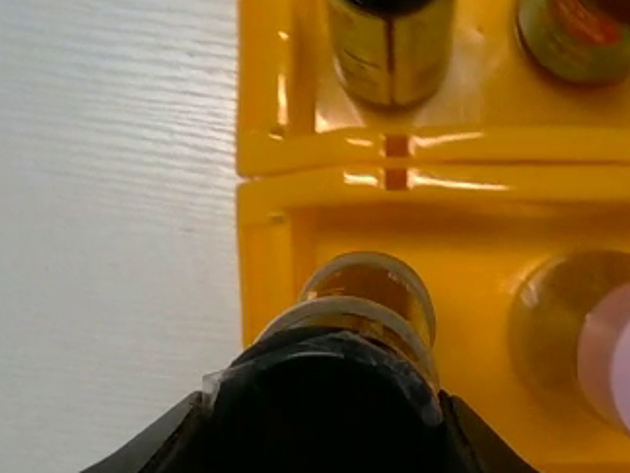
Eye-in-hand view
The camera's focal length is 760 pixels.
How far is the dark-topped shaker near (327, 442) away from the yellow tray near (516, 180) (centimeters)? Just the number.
12.1
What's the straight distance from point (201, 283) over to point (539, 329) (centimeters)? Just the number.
13.3
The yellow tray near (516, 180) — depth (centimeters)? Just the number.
22.0
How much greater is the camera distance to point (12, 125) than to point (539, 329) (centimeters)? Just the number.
5.6
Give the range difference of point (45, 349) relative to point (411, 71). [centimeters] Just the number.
6.6
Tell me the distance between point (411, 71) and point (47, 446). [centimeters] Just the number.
20.8
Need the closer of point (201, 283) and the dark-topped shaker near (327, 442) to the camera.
dark-topped shaker near (327, 442)
